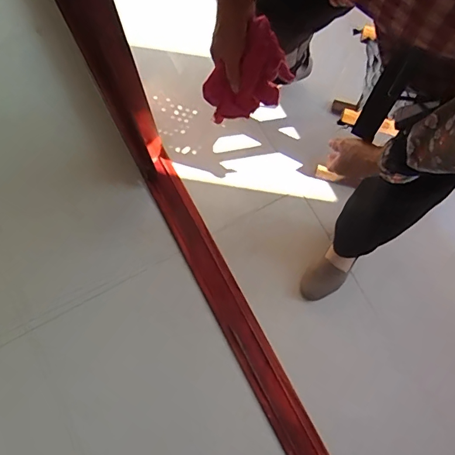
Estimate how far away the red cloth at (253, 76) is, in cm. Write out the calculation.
Edge pixels: (202, 91), (284, 53)
Physical size ≈ 13.1 cm
Size in the image = sqrt((284 - 202)^2 + (91 - 53)^2) = 90 px
Focal length ≈ 440 px
Distance = focal length * physical size / size in the image = 440 * 13.1 / 90 = 64.0 cm
